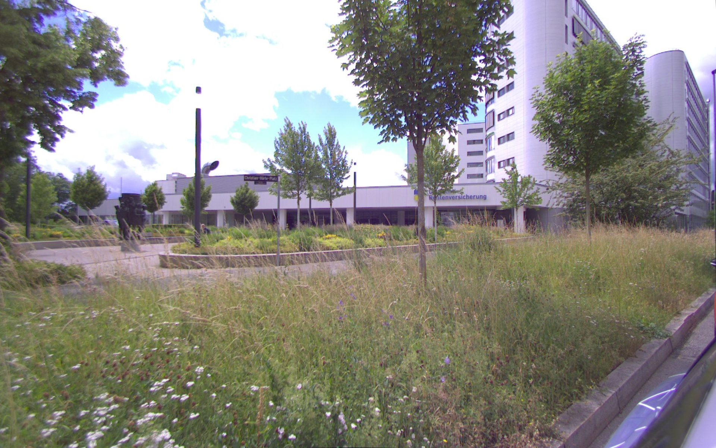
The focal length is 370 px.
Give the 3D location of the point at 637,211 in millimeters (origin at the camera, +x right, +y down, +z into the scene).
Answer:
(13775, -366, 17925)

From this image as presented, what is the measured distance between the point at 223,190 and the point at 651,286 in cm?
5131

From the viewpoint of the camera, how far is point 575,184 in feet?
57.6

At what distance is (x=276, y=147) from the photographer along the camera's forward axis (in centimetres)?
2155

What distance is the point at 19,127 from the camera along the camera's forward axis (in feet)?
32.5

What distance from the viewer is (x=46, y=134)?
10764 millimetres

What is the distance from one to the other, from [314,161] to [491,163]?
41.5 metres

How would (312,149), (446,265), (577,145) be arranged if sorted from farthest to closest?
(312,149) > (577,145) > (446,265)

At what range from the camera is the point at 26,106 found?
10483 millimetres

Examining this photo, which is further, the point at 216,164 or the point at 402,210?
the point at 216,164

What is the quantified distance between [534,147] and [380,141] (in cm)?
4562

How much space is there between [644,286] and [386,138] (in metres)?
5.12

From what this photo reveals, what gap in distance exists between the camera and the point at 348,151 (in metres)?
23.3

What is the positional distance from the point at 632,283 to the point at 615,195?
45.6ft

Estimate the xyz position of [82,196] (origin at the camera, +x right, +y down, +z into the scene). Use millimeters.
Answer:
(-22149, -1835, 30294)

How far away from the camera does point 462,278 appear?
672 centimetres

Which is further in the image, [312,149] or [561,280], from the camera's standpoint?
[312,149]

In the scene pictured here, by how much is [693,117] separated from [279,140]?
274 ft

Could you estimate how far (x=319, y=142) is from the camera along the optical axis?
23.0 metres

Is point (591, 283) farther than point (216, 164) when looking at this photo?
No

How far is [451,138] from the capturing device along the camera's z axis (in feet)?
19.6

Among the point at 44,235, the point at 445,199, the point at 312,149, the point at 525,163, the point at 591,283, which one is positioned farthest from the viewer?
the point at 525,163

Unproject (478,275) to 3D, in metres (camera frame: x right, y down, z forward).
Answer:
(2.23, 0.96, 6.62)
